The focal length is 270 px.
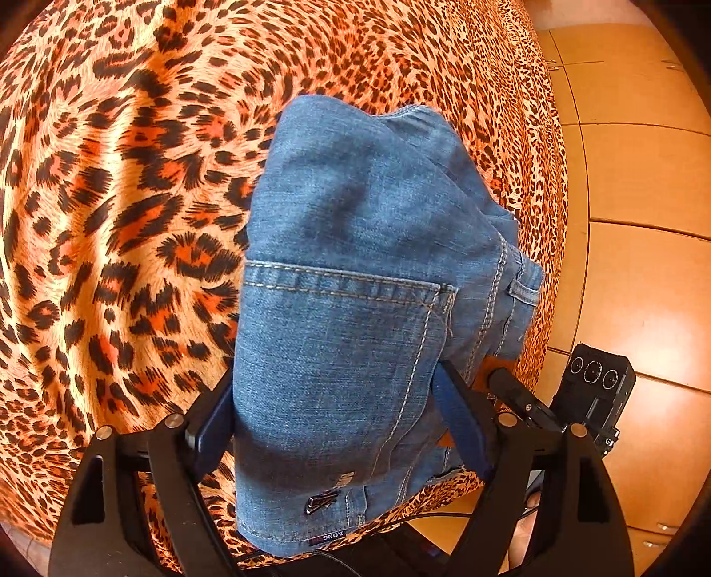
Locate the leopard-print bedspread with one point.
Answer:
(111,200)

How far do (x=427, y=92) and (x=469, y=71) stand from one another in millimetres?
113

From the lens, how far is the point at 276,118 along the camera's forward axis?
0.115 metres

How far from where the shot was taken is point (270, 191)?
0.276 ft

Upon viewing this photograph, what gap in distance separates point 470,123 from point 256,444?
297 millimetres

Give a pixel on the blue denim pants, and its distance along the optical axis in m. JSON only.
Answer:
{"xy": [356, 275], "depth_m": 0.091}

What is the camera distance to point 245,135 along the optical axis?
0.358 ft

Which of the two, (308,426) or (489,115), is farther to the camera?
(489,115)

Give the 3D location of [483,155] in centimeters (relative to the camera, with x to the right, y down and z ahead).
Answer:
(14.1, -13.7, 22.6)

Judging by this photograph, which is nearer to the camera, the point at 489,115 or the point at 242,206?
the point at 242,206

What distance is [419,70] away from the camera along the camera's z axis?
0.165m

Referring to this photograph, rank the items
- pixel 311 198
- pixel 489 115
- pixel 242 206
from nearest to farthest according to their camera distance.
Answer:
pixel 311 198 → pixel 242 206 → pixel 489 115

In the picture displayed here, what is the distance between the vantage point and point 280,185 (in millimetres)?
83

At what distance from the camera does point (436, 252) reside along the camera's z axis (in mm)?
110

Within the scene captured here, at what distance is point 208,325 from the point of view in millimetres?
115

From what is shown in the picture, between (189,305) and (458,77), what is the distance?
30.0 centimetres

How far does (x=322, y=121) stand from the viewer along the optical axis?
0.082 m

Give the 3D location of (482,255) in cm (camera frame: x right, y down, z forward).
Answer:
(7.1, -1.8, 12.7)

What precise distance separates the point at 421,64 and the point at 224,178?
19.4 cm
